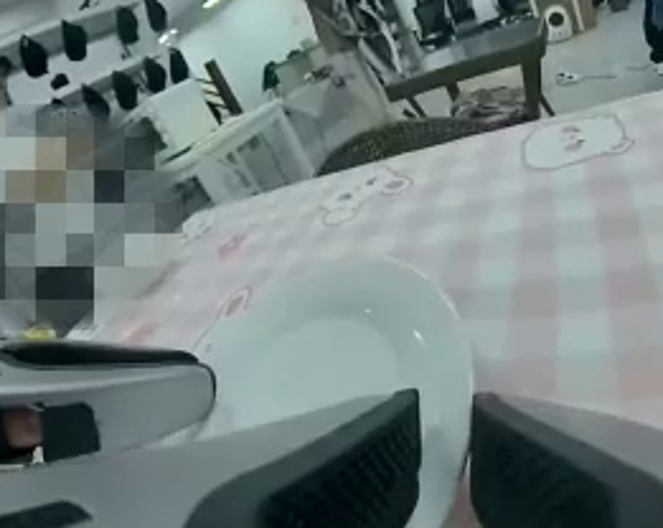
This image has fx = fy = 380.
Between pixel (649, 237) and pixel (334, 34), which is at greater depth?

pixel (334, 34)

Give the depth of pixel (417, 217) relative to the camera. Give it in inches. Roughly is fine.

10 in

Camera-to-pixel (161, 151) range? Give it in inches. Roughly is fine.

68 in

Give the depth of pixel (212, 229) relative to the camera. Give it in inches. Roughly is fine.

18 in

